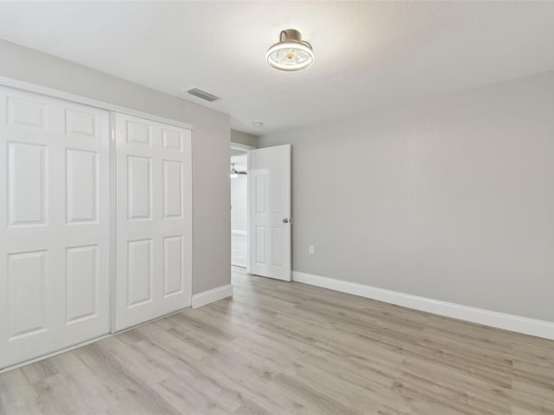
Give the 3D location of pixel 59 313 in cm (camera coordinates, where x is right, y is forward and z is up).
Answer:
(-181, 237, -88)

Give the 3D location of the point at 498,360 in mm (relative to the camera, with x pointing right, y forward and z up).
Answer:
(1752, 2147, -1211)

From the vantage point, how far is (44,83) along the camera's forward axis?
229 cm

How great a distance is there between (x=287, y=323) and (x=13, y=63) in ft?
10.5

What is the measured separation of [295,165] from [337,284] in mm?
1948

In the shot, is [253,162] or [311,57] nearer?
[311,57]

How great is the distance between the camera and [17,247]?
217 centimetres

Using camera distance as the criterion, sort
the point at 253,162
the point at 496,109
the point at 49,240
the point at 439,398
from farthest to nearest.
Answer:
the point at 253,162, the point at 496,109, the point at 49,240, the point at 439,398

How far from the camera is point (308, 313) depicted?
10.4 feet

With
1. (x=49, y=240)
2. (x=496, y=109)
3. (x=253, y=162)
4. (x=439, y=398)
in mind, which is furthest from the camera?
(x=253, y=162)

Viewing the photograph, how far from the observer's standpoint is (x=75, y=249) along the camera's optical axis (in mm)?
2466

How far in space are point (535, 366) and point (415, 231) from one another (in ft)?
5.12

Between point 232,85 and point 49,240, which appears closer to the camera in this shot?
point 49,240

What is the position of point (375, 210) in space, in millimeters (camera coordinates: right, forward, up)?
(1290, 3618, -44)

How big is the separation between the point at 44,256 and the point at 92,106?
1.35 metres

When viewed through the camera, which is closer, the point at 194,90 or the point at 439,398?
the point at 439,398

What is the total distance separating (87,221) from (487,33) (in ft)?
11.5

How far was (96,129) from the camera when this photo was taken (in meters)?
2.58

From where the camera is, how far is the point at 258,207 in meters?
4.78

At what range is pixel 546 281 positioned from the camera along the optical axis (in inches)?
98.9

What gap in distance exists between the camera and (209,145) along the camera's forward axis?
3.53 metres

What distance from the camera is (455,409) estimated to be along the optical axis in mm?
1647

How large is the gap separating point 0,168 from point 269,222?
3222 millimetres
